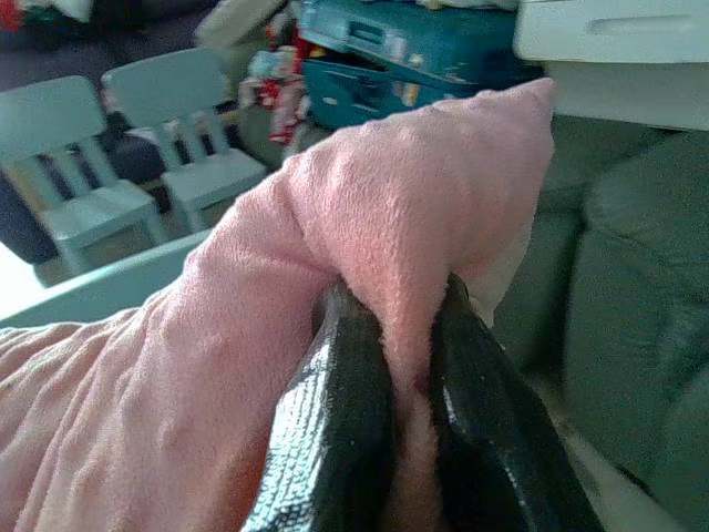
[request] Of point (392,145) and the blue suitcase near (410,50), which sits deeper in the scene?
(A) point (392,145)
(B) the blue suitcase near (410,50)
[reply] (B) the blue suitcase near (410,50)
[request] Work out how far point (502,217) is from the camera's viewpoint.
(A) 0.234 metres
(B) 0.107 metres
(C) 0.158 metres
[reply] (B) 0.107 metres
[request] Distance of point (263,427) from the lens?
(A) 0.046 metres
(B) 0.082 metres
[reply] (B) 0.082 metres
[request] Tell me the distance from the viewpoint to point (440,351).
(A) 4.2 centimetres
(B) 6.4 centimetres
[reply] (B) 6.4 centimetres
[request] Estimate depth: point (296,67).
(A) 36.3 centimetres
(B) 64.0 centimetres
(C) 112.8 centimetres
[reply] (C) 112.8 centimetres
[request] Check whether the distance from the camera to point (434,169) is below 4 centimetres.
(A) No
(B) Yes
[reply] (A) No
